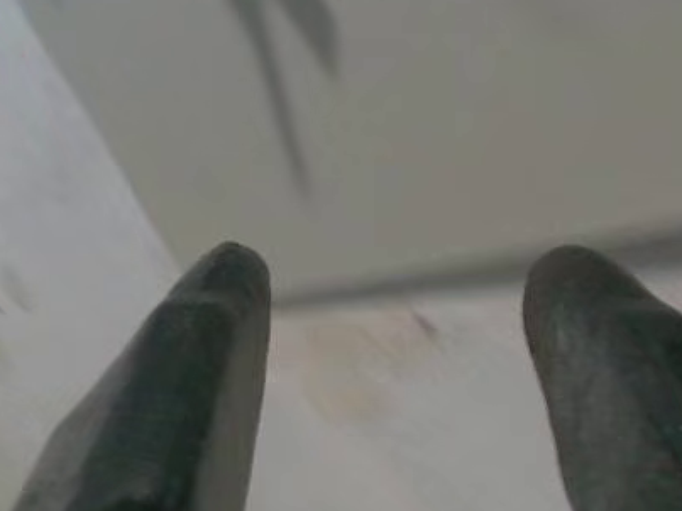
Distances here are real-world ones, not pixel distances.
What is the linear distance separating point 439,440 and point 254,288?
14.5 cm

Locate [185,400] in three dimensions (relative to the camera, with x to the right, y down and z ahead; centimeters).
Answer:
(-1.4, 1.3, 6.3)

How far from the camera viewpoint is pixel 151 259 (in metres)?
0.255

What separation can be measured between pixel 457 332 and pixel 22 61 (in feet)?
0.562

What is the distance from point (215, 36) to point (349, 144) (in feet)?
0.145

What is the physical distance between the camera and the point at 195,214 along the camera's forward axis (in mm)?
221

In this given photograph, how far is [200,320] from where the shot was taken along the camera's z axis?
71mm

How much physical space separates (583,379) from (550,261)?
2.5cm

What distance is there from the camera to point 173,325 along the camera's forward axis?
71mm

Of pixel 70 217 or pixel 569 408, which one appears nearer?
pixel 569 408

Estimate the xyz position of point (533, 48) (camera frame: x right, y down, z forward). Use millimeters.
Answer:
(36, -39, 126)

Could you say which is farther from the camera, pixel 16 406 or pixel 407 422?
pixel 16 406

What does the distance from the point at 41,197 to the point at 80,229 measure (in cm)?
2.3

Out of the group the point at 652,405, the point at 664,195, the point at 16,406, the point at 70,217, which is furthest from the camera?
the point at 16,406

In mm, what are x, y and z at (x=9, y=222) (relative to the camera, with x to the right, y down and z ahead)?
(-150, -15, 312)

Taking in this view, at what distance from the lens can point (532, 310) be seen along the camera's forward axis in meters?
0.101

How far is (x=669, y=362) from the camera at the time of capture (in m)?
0.066

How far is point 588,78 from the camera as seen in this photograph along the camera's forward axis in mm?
124

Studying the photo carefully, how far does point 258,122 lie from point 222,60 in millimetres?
18

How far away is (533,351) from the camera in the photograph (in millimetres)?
102

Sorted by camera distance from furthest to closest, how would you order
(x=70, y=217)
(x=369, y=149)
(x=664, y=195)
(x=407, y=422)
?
1. (x=70, y=217)
2. (x=407, y=422)
3. (x=369, y=149)
4. (x=664, y=195)

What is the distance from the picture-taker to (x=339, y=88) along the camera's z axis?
0.159 meters

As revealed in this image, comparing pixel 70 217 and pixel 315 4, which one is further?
pixel 70 217
